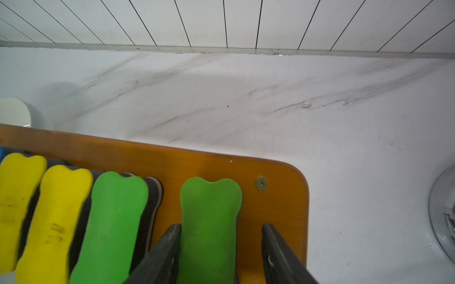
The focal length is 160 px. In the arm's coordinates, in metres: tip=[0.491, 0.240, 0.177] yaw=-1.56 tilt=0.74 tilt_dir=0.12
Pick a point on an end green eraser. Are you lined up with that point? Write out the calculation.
End green eraser: pixel (210, 212)
Going straight down, the gripper lands at: (222, 232)
Error right in the image ≈ -0.007 m
Error up in the image ≈ 0.012 m
Image right, in the arm's axes = (cos(yaw), sin(yaw)) = (cos(-1.56), sin(-1.56)) = (0.011, -1.000)
Image up, in the arm's axes = (-sin(yaw), cos(yaw)) = (1.000, 0.011)
Move = error right * image right + error up * image up = -0.007 * (0.011, -1.000) + 0.012 * (1.000, 0.011) = (0.012, 0.007) m
Goal = tip + move = (0.491, 0.240) + (0.012, 0.007) = (0.503, 0.247) m
Length of the move = sqrt(0.012^2 + 0.007^2) = 0.014 m
Lined up (within 0.02 m)? 0.014 < 0.02, so yes
